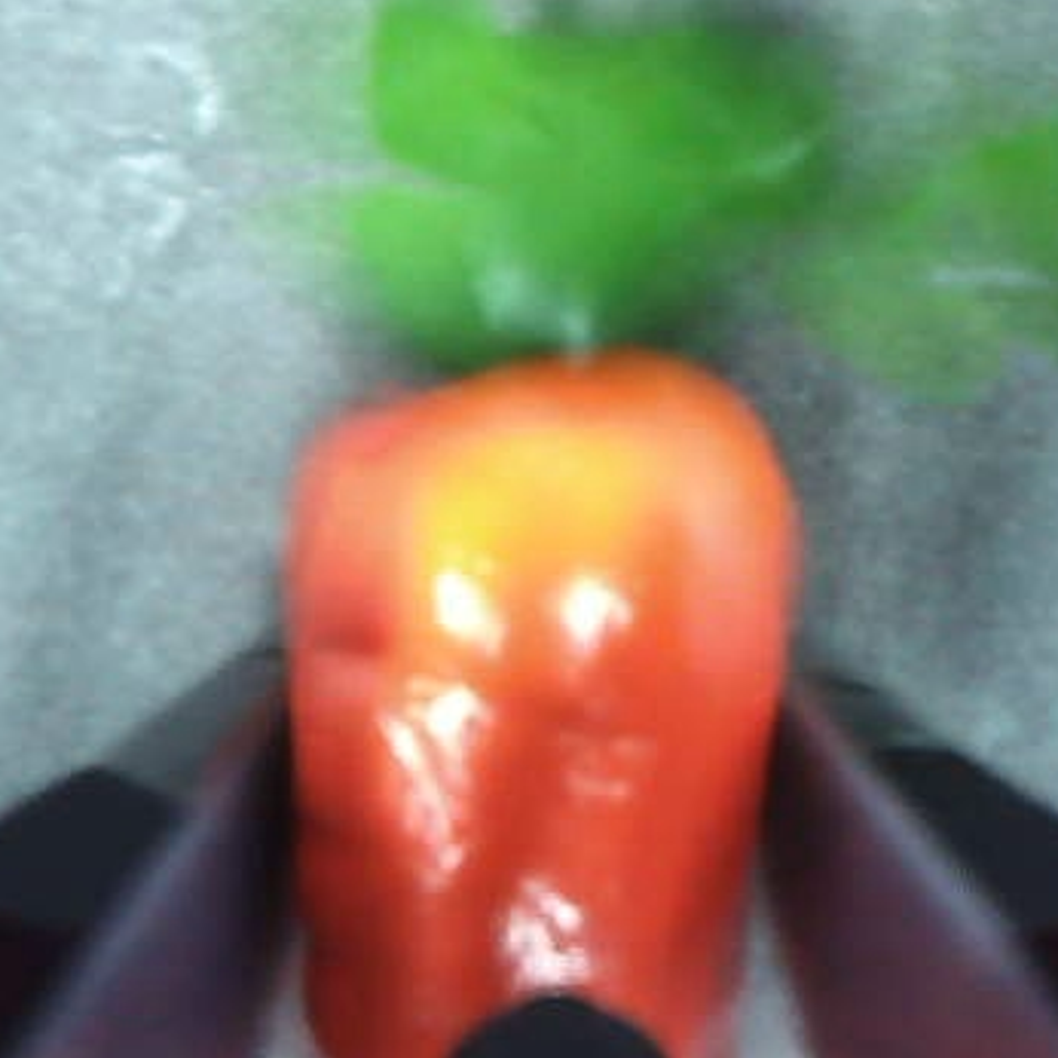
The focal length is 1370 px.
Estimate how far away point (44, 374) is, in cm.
14.3
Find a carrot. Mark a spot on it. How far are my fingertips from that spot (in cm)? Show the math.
Where the fingertips would meet: pixel (534, 640), depth ≈ 13.4 cm
Carrot: pixel (542, 533), depth ≈ 9.8 cm
Ahead = object depth - fingertip depth = 9.8 - 13.4 = -3.6 cm
Right of the fingertips ≈ 0.1 cm
Down from the fingertips ≈ -1.5 cm
Distance = sqrt(ahead^2 + right^2 + down^2) = sqrt((-3.6)^2 + 0.1^2 + (-1.5)^2) = 3.9 cm
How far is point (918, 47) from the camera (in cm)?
14.5
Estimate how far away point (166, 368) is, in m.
0.14
